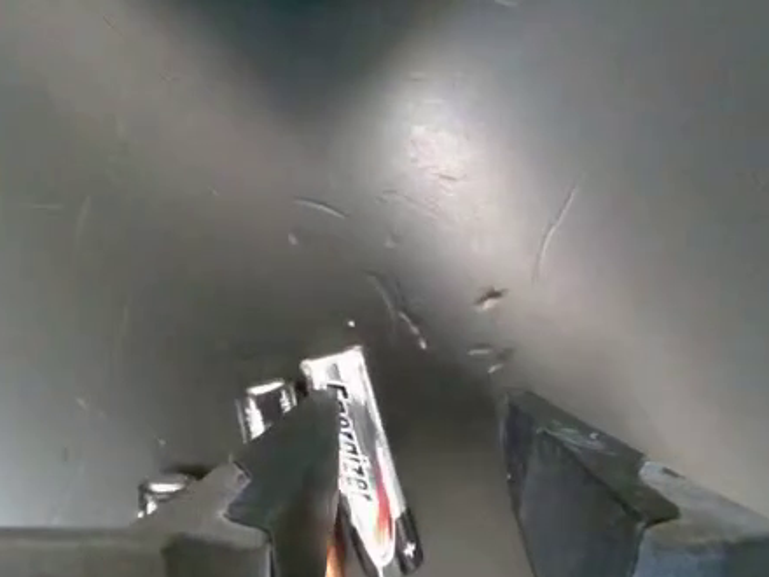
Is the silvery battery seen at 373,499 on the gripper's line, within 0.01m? nope
